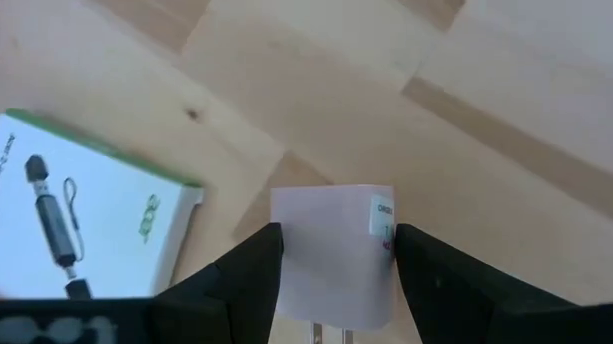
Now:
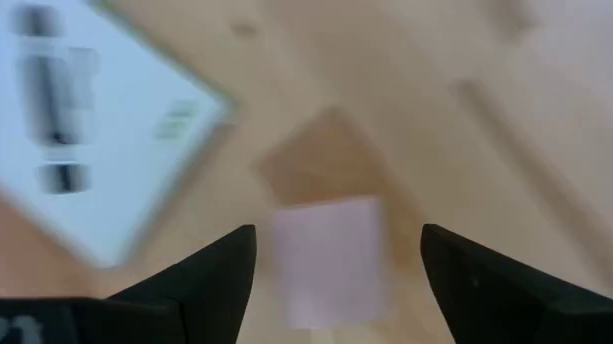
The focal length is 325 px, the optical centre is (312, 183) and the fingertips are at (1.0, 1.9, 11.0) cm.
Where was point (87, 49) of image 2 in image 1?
[67, 179]
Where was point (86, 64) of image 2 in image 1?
[68, 193]
